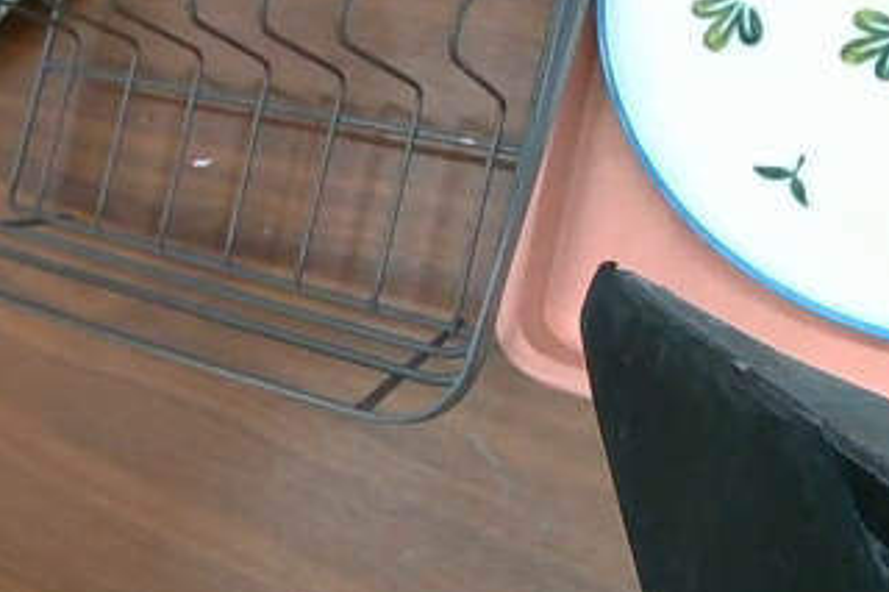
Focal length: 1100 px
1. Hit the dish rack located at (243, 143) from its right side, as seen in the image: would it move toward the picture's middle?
no
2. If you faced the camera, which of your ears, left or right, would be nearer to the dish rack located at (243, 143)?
right
